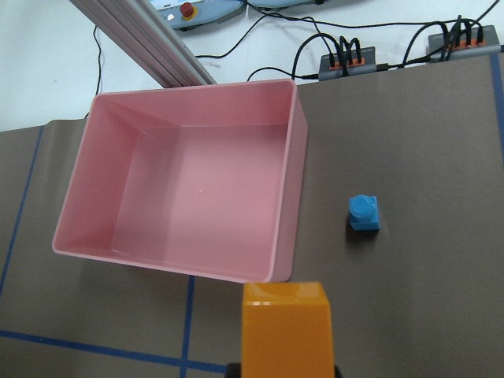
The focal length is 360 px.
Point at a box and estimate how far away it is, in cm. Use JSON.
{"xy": [284, 197], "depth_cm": 40.9}
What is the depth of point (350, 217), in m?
0.42
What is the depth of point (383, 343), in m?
0.41
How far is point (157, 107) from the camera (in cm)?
55.7
